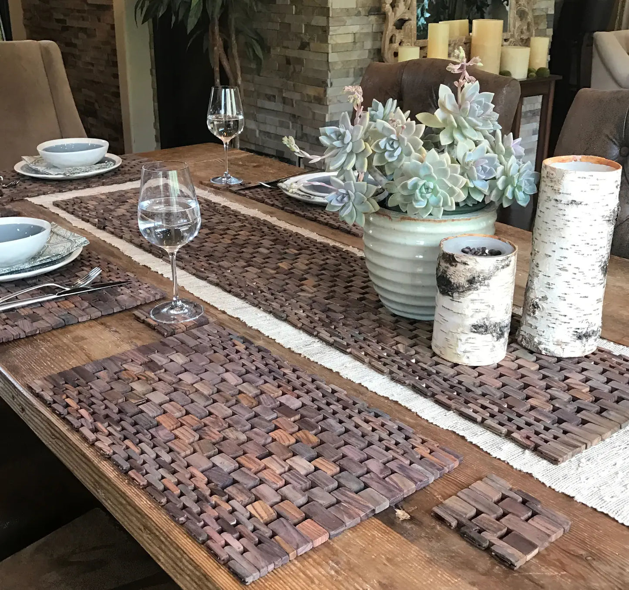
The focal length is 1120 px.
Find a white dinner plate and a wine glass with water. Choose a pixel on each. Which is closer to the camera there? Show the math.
White dinner plate: at (35, 173), depth ≈ 237.6 cm
Wine glass with water: at (169, 226), depth ≈ 157.6 cm
Depths: 157.6 < 237.6
Answer: wine glass with water
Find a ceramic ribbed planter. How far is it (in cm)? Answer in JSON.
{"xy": [413, 255], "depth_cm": 157.2}
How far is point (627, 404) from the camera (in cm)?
139.6
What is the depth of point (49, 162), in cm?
241.8
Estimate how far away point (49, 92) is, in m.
3.109
